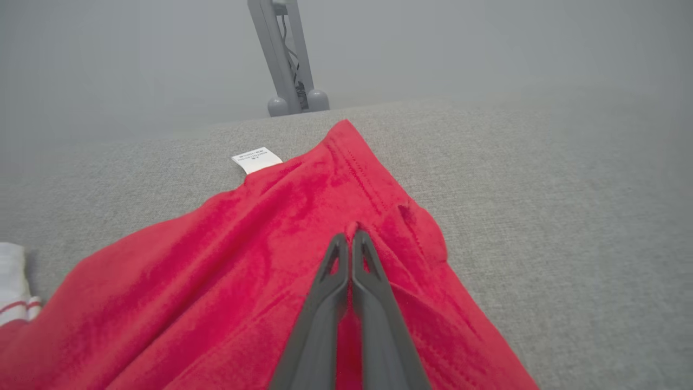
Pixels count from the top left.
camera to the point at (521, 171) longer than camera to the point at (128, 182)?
nope

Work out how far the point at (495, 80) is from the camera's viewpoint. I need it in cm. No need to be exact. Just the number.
52

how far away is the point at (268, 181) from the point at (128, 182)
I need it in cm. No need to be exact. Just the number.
12

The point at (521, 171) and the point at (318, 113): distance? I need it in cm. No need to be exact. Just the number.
17

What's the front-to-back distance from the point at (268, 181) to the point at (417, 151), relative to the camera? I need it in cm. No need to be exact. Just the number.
3

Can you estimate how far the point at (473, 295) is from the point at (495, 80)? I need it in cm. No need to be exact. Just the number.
53

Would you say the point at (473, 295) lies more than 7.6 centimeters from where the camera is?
yep

